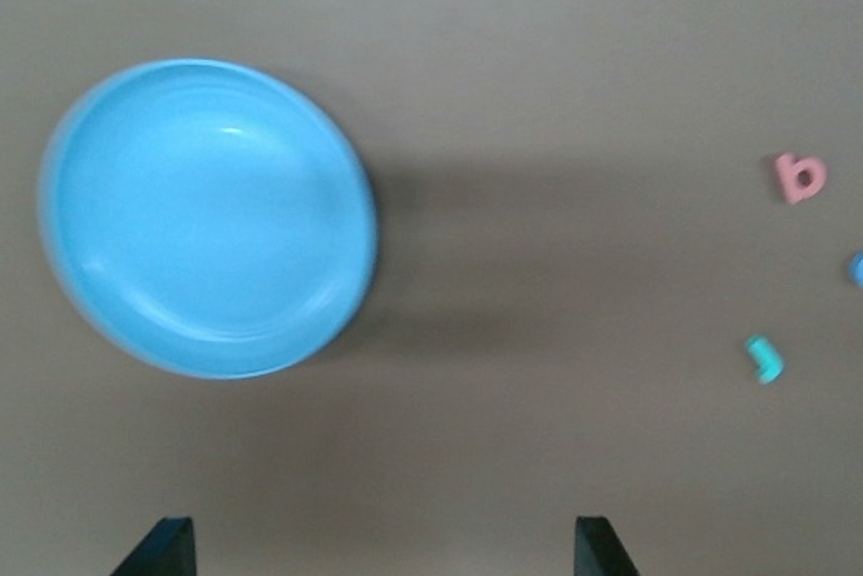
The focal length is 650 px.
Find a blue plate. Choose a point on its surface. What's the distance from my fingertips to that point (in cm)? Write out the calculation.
Where the fingertips would meet: at (387, 530), depth ≈ 16.4 cm
Blue plate: at (207, 205), depth ≈ 40.3 cm
Ahead = object depth - fingertip depth = 40.3 - 16.4 = 23.9 cm
Right of the fingertips ≈ -12.8 cm
Down from the fingertips ≈ -11.3 cm
Straight-line distance = √(ahead² + right² + down²) = √(23.9² + (-12.8)² + (-11.3)²) = 29.4 cm
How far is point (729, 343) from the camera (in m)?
0.440
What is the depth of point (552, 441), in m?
0.464
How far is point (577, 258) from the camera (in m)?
0.421
